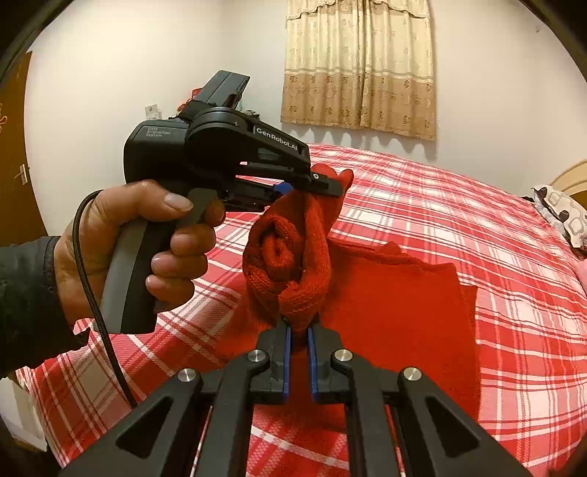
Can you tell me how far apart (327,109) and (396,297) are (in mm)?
2112

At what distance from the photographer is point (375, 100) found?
155.4 cm

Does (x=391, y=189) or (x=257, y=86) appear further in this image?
(x=257, y=86)

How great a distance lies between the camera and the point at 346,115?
175.7 centimetres

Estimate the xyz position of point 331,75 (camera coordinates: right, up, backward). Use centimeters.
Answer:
(32.8, 163.9, -159.1)

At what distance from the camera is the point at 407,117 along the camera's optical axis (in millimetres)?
1507

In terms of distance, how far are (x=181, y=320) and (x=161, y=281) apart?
143 mm

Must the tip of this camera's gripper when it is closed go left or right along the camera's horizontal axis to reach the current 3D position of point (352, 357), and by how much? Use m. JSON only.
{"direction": "right", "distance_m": 0.020}

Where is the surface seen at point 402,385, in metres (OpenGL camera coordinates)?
(0.036, -0.045, -0.060)

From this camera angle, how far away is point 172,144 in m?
0.097

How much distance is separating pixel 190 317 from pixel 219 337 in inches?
1.91

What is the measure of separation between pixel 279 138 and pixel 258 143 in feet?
0.047

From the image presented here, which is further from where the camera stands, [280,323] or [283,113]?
[283,113]

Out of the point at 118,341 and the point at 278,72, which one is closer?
the point at 118,341

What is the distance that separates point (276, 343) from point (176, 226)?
0.088 m

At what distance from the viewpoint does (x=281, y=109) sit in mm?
1999

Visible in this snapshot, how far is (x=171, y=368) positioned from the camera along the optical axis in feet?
0.566

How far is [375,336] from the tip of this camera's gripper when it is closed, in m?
0.113

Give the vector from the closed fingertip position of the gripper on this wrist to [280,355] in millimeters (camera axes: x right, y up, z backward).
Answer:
(-7, -4, 47)

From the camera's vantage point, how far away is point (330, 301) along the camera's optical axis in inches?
9.48

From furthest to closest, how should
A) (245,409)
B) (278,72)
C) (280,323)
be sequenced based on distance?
(278,72), (280,323), (245,409)

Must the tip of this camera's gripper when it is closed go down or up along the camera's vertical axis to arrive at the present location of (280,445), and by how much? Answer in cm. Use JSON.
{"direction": "down", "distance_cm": 10.9}

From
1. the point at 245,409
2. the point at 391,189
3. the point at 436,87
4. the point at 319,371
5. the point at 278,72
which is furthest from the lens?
the point at 278,72

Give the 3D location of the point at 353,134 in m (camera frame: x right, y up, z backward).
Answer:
(0.551, 1.115, -1.879)

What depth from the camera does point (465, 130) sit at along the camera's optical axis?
131.0cm

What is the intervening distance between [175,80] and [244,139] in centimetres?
256.2

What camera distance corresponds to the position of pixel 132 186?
0.097 meters
